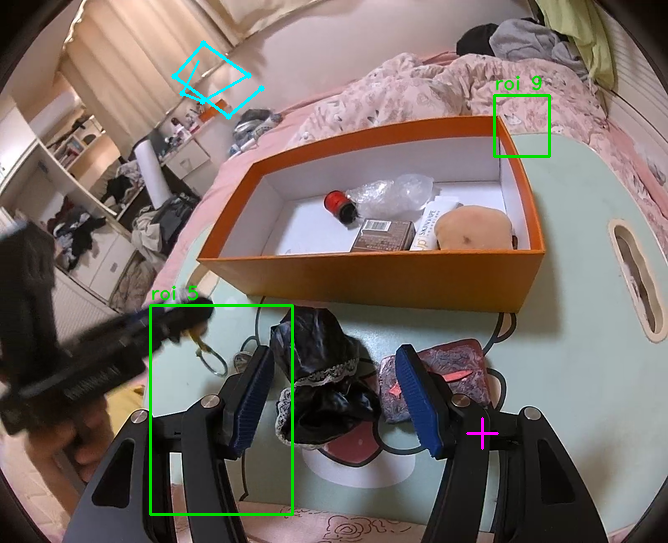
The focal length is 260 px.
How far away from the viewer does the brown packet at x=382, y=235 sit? ~187 mm
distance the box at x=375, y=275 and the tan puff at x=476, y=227 ~76 mm
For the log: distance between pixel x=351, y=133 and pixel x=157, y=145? ~2127 mm
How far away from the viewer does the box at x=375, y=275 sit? ~142 mm
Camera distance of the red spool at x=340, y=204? ~220 mm
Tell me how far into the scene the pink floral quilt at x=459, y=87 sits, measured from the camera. ~542 mm
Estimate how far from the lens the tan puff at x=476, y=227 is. ~146 mm
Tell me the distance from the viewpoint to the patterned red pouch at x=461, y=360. ~115 mm
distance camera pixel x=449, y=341 ~146 mm
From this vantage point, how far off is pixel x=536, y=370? ~110 mm
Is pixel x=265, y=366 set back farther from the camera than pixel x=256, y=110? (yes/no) no
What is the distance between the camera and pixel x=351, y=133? ~203 mm
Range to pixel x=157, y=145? ~1462 mm
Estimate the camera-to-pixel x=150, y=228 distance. ~1385 mm
